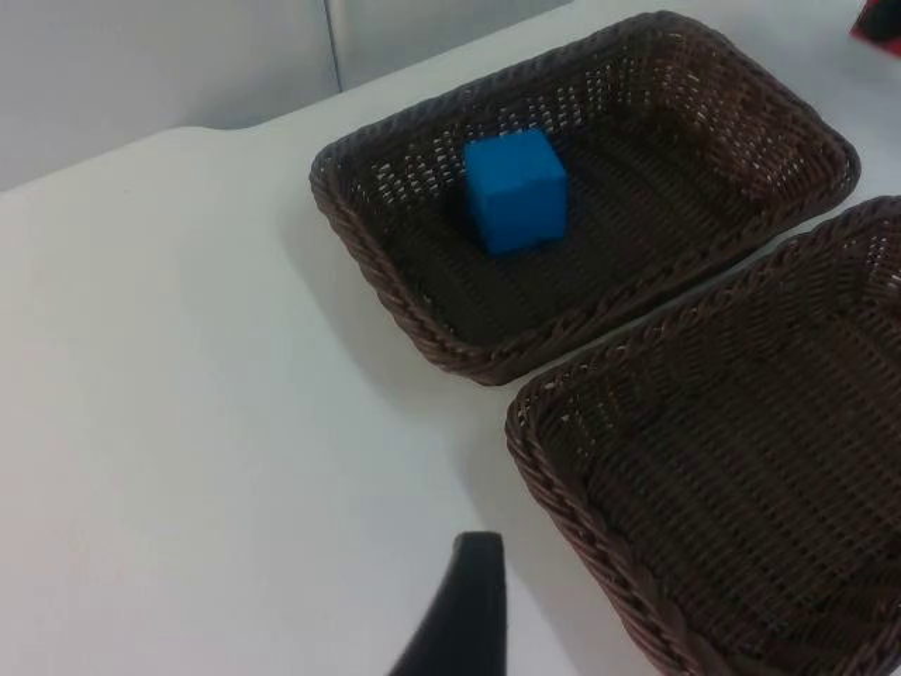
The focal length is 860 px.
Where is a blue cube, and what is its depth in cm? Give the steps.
Position in the image: (514, 169)
Edge pixels: (506, 136), (528, 245)
Size in pixels = √((528 - 506)² + (245 - 136)²) = 111 px
Physical size ≈ 6.7 cm
Distance = focal length · physical size / size in pixels = 860 · 6.7 / 111 = 51.9 cm
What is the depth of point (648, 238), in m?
0.548
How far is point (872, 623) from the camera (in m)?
0.378
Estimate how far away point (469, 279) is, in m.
0.533
